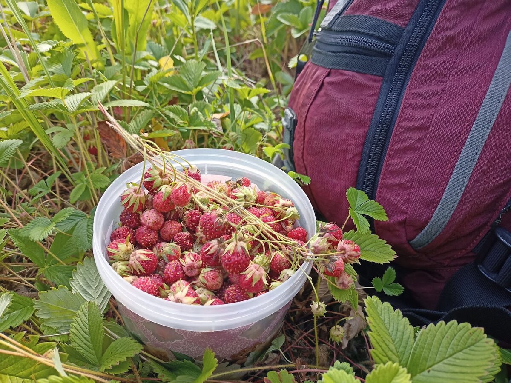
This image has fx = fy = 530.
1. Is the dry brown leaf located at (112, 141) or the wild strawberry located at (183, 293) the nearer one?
The wild strawberry is nearer.
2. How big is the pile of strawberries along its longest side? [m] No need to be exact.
0.12 m end to end.
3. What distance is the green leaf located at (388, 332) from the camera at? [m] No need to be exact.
0.24 m.
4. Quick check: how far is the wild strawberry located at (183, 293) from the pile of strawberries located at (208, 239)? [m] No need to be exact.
Close to 0.03 m.
